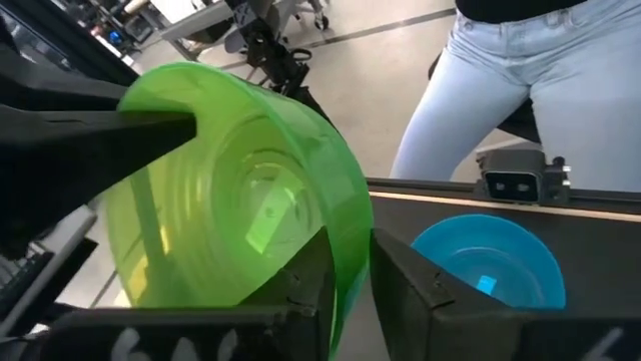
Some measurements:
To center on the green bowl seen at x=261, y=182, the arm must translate left.
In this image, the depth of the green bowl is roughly 15.5 cm.
